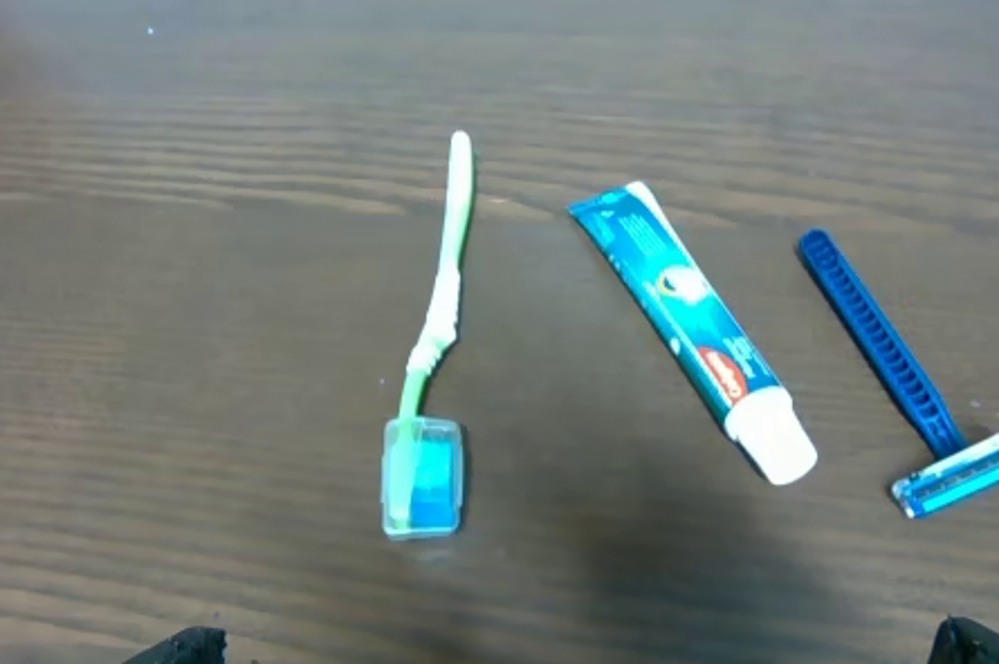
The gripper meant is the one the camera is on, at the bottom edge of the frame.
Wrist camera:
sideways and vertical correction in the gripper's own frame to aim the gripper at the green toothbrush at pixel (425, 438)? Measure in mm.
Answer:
It's 40mm left and 32mm down.
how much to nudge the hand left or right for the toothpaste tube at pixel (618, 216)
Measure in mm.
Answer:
Should be 22mm right.
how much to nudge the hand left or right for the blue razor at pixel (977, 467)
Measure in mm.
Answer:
Should be 124mm right.
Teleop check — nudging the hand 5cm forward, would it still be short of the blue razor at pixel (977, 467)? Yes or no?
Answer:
Yes.
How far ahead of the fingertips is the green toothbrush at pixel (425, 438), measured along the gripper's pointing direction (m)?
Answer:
Looks like 0.119m.
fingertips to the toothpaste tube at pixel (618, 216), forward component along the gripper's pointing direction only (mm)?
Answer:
Still 205mm.
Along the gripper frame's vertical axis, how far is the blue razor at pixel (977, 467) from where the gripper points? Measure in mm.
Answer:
Move the gripper 39mm down.
